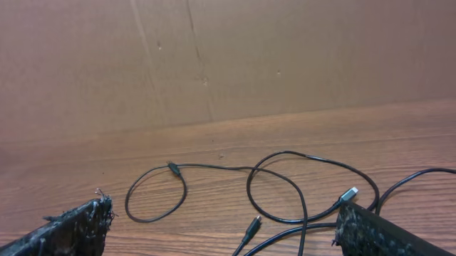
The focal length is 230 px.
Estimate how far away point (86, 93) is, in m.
0.69
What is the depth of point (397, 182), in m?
0.32
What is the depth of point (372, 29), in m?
0.50
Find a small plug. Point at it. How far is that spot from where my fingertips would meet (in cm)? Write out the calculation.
Where the fingertips would meet: pixel (225, 211), depth ~ 9.5 cm
Small plug: pixel (349, 195), depth ~ 30.6 cm
Ahead = object depth - fingertip depth = 30.6 - 9.5 = 21.1 cm
Right of the fingertips ~ 16.5 cm
Down from the fingertips ~ 5.7 cm
Total distance = sqrt(ahead**2 + right**2 + down**2) = sqrt(21.1**2 + 16.5**2 + 5.7**2) = 27.4 cm
